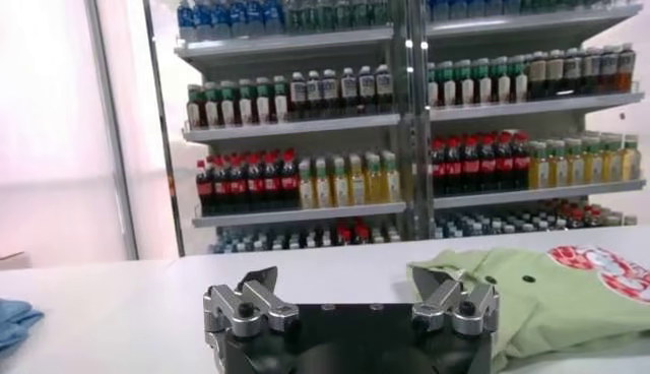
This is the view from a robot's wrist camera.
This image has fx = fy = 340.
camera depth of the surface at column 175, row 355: 0.381 m
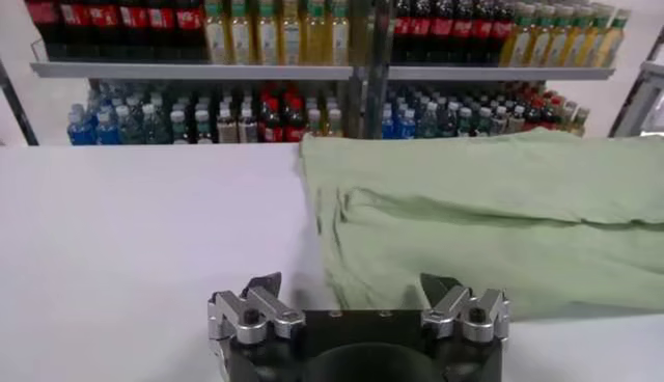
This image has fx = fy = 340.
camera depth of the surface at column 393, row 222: 0.309 m
